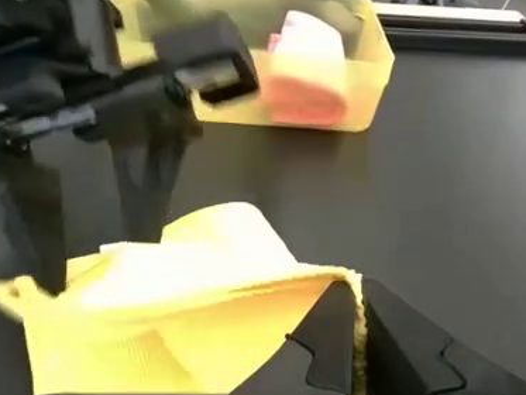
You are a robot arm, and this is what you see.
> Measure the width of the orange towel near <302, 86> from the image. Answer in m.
0.058 m
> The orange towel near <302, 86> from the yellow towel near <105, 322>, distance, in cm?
24.3 cm
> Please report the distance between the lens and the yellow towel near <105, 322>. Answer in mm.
200 mm
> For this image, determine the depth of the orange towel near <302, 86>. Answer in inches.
14.6 in
